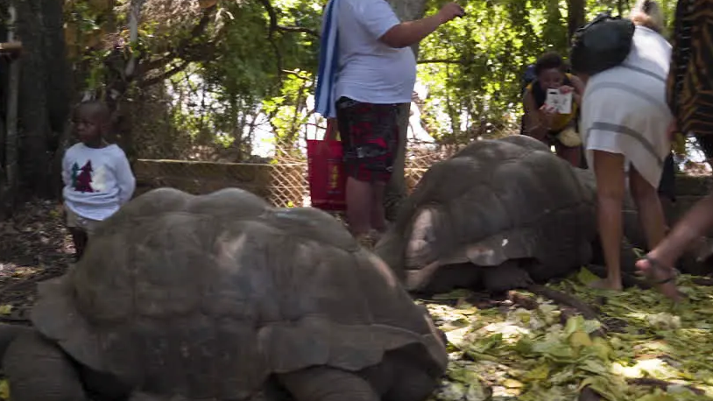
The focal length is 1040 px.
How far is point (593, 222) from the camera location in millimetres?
6316

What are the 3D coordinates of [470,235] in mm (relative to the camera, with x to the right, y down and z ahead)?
(642, 199, 5835)

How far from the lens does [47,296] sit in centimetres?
415

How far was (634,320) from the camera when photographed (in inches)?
208

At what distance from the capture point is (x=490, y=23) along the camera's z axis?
12.8 metres

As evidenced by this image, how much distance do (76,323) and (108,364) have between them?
23cm

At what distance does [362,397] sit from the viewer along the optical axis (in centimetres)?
358

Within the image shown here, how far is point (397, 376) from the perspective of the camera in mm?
3876

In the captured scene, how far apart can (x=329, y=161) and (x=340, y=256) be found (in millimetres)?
3880

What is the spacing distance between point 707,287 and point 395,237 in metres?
1.91

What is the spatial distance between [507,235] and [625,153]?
0.80 metres

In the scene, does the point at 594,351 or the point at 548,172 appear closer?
the point at 594,351

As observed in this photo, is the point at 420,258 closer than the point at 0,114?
Yes

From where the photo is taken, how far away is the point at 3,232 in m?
7.78

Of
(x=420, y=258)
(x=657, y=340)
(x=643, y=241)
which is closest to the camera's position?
(x=657, y=340)

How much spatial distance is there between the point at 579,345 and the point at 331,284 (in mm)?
1332

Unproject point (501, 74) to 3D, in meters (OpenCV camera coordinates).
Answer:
(1.71, -1.49, 12.32)

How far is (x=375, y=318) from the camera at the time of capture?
3791 millimetres

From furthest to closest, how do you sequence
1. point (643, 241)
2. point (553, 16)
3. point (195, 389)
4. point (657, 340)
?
point (553, 16), point (643, 241), point (657, 340), point (195, 389)

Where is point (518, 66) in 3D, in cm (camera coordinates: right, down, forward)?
(188, -155, 1212)

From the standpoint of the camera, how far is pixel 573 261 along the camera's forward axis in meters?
6.25

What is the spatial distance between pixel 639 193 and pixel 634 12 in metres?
1.03

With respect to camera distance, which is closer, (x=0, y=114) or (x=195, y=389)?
(x=195, y=389)
